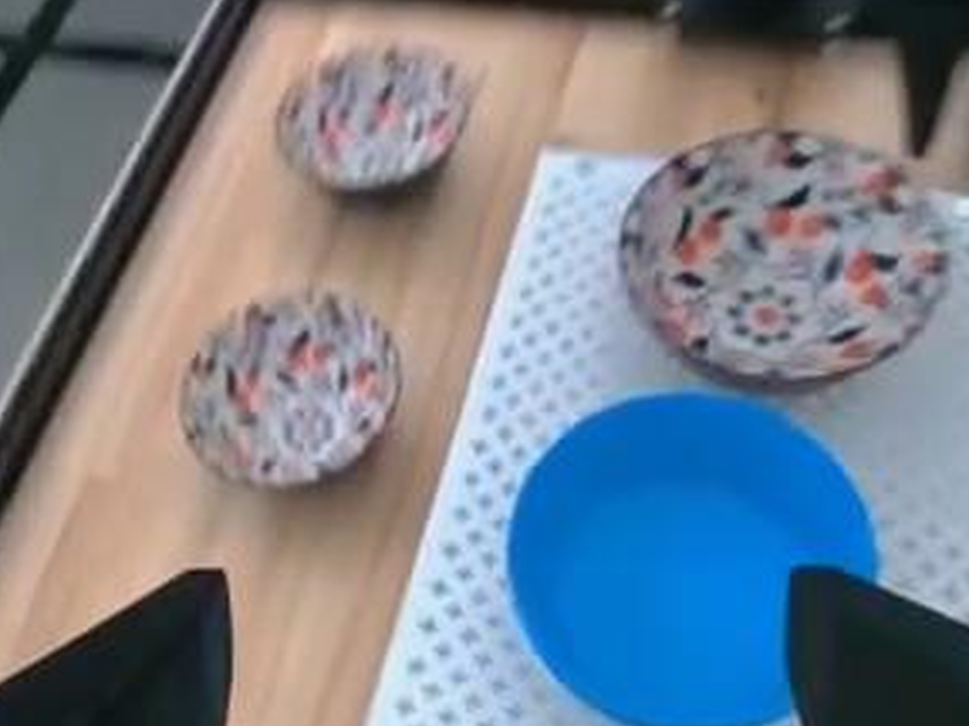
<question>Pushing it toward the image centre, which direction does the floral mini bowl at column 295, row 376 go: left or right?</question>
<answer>right</answer>
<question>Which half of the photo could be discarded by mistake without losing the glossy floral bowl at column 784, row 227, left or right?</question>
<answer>left</answer>
